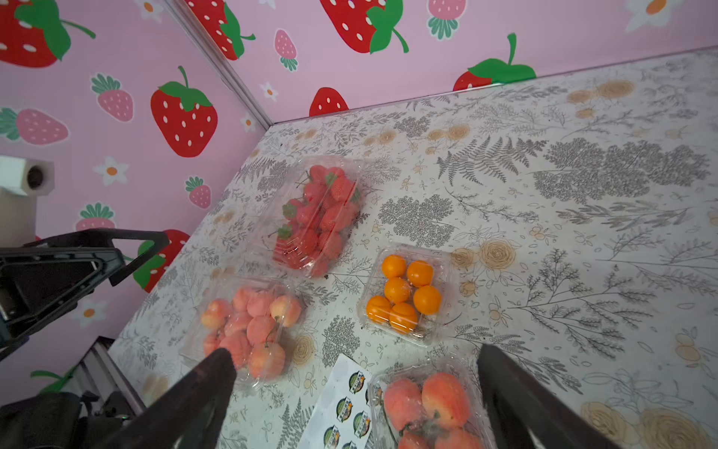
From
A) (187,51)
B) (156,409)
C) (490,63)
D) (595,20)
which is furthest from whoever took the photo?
(187,51)

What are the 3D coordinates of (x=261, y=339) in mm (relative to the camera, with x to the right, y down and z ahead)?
(-131, 155, 352)

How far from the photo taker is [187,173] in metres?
0.74

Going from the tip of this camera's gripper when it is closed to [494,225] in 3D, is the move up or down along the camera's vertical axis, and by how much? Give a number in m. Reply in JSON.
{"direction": "up", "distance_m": 0.044}

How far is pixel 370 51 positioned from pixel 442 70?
0.17 m

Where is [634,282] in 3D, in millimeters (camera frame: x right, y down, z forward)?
(279, 58, 250)

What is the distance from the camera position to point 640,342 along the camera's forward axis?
0.744 feet

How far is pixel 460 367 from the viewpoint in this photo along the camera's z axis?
271mm

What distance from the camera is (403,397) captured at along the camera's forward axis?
0.797 feet

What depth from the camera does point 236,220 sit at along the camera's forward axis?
630mm

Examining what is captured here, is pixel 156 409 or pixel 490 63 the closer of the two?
pixel 156 409

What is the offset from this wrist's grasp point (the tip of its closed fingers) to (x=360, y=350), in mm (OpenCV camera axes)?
(7, 107, 231)

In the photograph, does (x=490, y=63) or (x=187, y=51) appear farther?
(x=187, y=51)

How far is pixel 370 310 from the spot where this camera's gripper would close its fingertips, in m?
0.23

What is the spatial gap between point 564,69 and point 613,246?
13.57 inches

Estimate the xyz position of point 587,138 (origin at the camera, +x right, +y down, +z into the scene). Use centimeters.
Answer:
(32.8, -10.6, 35.3)

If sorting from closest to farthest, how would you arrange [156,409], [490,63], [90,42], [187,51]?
[156,409]
[490,63]
[90,42]
[187,51]

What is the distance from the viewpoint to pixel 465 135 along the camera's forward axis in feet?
1.49

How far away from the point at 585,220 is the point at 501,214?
0.09 m

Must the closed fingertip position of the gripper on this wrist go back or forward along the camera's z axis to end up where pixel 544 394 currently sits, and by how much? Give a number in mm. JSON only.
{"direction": "back", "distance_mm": 25}

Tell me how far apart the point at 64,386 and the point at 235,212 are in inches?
18.60

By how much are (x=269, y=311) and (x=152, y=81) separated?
67.2cm

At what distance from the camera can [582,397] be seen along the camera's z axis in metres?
0.22

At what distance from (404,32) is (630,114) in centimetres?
39.7

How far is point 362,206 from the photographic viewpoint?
18.35 inches

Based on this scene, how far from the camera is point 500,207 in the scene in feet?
1.15
